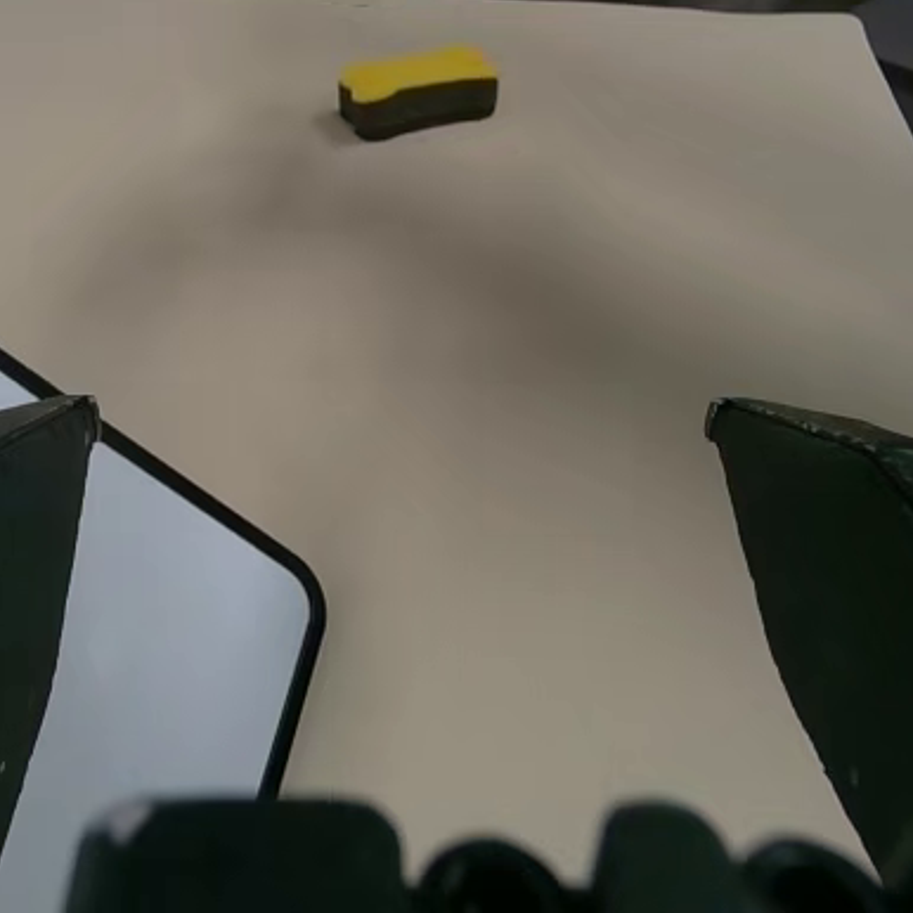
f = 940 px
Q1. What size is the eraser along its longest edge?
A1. ~0.077 m

